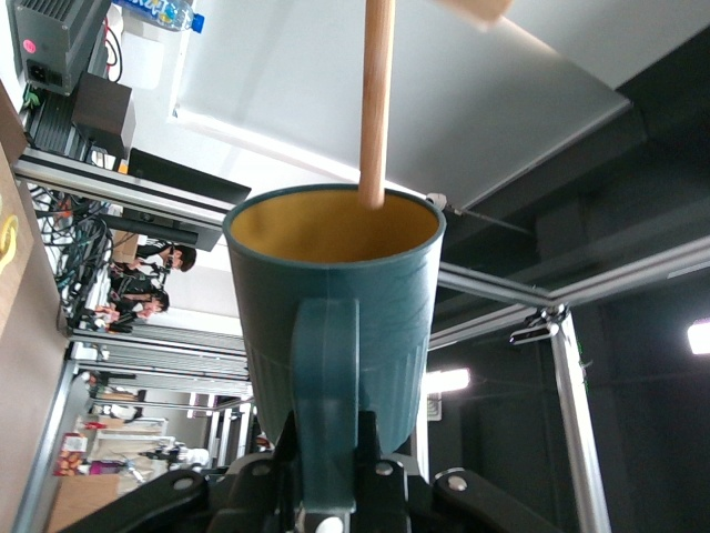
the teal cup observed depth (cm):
12.4
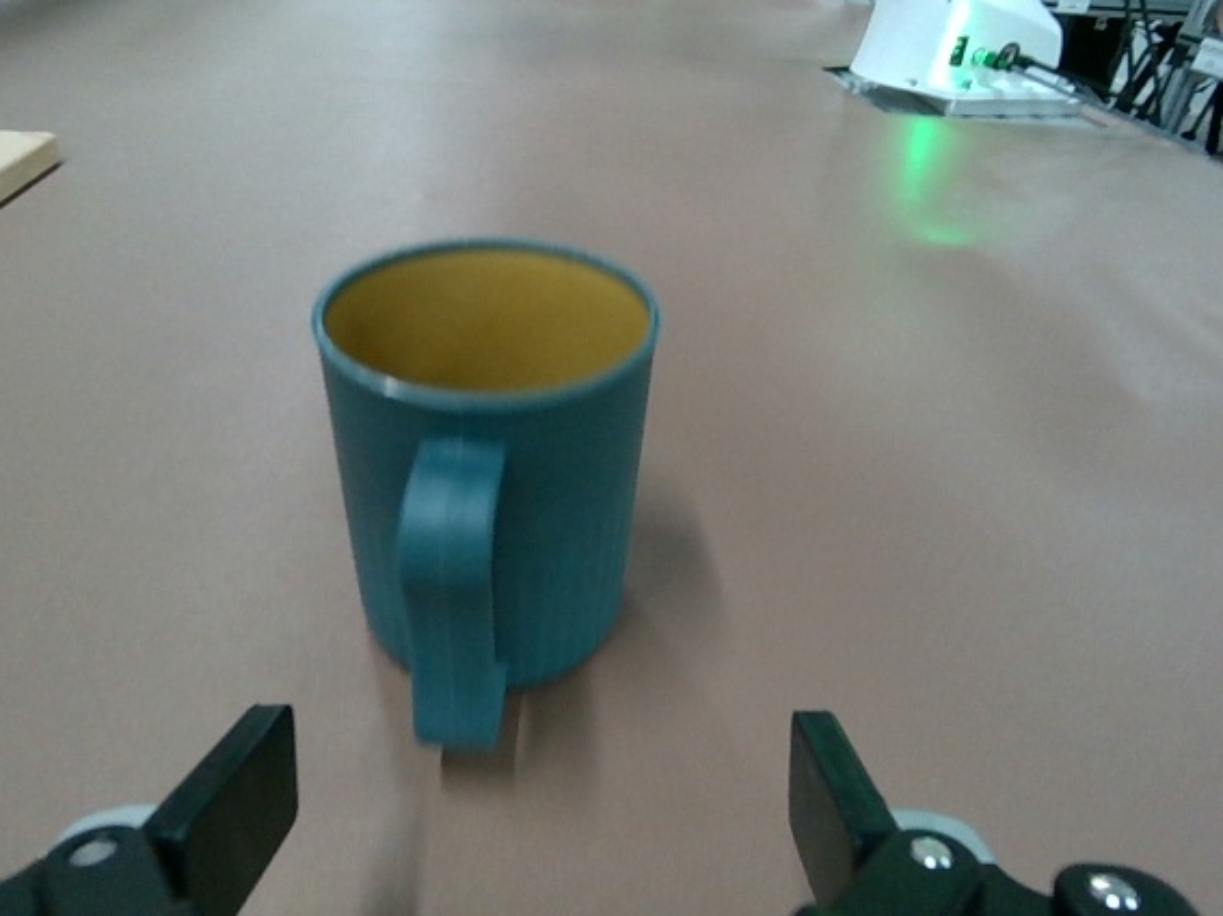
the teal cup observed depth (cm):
24.5
